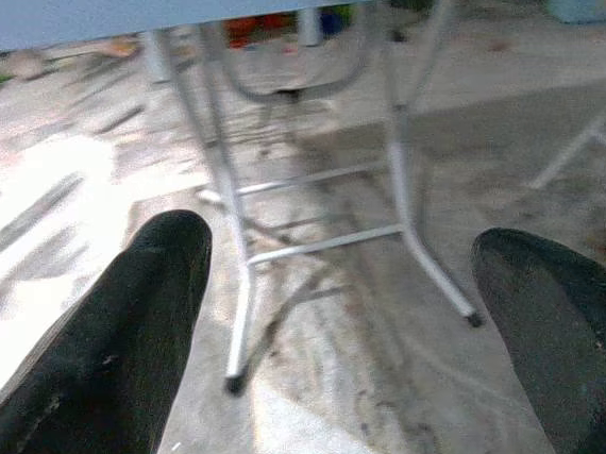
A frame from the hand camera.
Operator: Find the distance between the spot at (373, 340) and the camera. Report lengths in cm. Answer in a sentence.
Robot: The distance from the camera to the spot at (373, 340) comes out to 85.8 cm.
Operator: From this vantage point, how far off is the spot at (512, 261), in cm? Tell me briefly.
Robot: The spot at (512, 261) is at a depth of 8.5 cm.
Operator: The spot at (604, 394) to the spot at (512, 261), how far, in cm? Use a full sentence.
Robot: The straight-line distance between the spot at (604, 394) and the spot at (512, 261) is 3.0 cm.
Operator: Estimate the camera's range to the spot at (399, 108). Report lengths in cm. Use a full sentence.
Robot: From the lens, the spot at (399, 108) is about 77.9 cm away.
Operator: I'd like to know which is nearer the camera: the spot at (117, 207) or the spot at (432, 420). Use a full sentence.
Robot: Checking the spot at (117, 207) against the spot at (432, 420), the one with less depth is the spot at (432, 420).
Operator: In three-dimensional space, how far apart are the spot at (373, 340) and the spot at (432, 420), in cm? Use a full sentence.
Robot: A straight line from the spot at (373, 340) to the spot at (432, 420) would be 17.6 cm long.
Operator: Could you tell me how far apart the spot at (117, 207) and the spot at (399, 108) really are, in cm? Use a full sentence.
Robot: The 3D distance between the spot at (117, 207) and the spot at (399, 108) comes to 83.6 cm.
